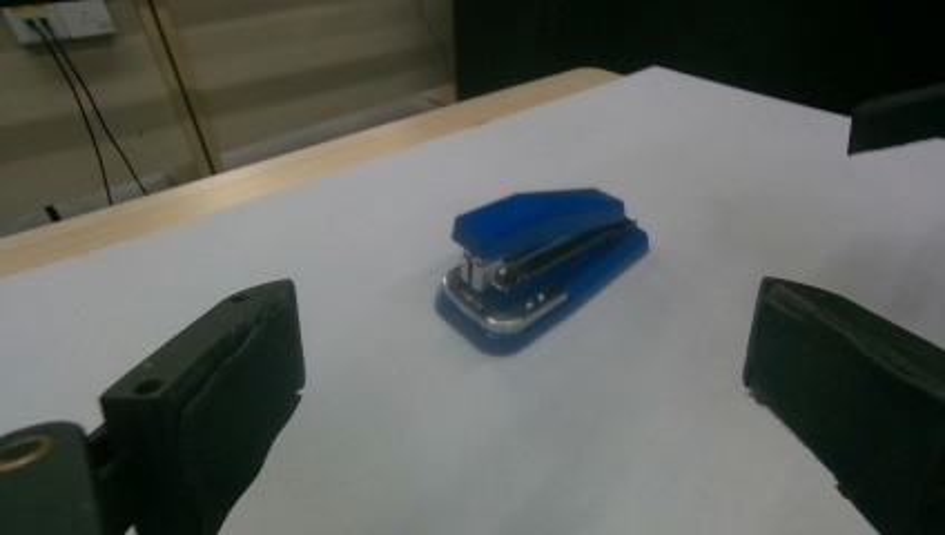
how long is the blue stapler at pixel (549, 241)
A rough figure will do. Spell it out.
eleven centimetres

